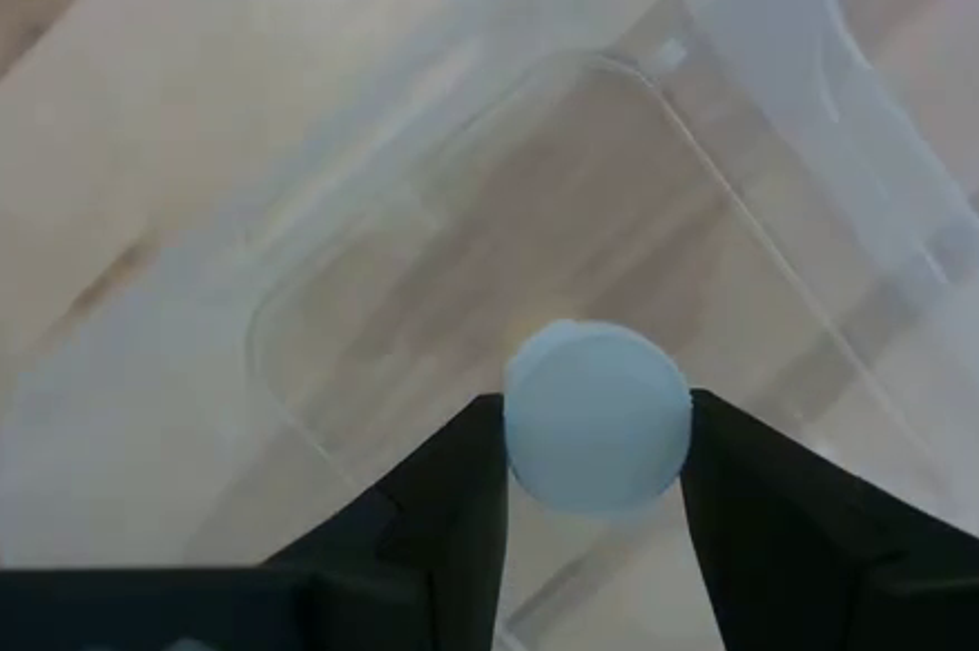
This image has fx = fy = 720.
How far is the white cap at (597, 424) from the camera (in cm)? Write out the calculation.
Physical size ≈ 2.7 cm
Edges: (597, 324), (597, 513)
Size in the image = 513 − 324 = 189 px
Distance from the camera = focal length × physical size ÷ size in the image = 720 × 2.7 ÷ 189 = 10.3 cm
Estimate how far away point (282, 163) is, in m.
0.167
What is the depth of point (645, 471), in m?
0.101
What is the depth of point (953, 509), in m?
0.199
